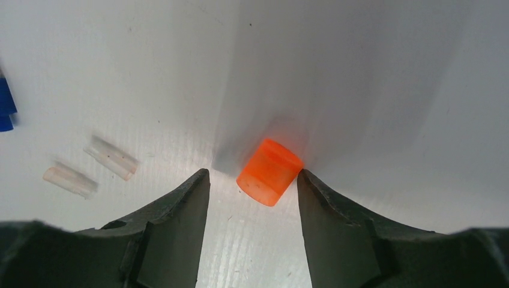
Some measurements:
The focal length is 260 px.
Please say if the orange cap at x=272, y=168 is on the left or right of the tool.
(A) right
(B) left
(A) right
